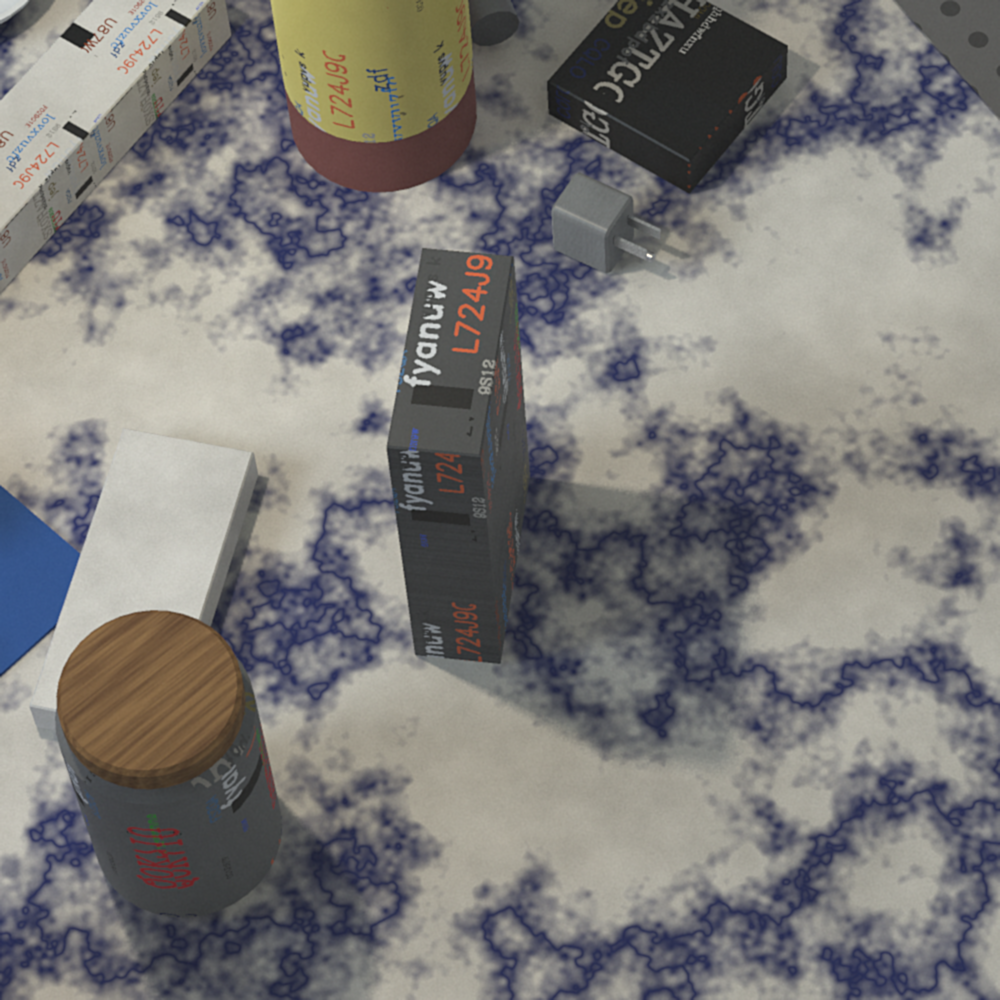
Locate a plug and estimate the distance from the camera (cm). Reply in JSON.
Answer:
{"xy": [597, 224], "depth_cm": 163.7}

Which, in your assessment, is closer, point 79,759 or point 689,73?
point 79,759

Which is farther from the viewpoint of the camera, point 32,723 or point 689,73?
point 689,73

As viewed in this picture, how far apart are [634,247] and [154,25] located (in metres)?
0.253

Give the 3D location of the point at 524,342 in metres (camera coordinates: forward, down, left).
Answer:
(1.649, -0.071, -0.011)

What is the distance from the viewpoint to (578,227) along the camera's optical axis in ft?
5.385

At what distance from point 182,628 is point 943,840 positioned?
0.334m

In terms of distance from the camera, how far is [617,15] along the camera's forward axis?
5.593 ft

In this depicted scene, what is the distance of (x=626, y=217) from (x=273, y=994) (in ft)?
1.294

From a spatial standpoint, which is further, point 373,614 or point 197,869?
point 373,614

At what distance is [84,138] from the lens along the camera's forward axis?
1.668m

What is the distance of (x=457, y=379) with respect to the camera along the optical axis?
1.432m

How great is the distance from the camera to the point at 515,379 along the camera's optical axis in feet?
4.962

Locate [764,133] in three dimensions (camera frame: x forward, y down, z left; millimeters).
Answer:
(1700, -171, -123)

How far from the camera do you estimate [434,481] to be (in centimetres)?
143.7

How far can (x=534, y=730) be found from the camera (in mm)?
1551

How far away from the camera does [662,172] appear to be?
66.32 inches

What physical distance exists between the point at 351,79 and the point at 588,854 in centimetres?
36.4
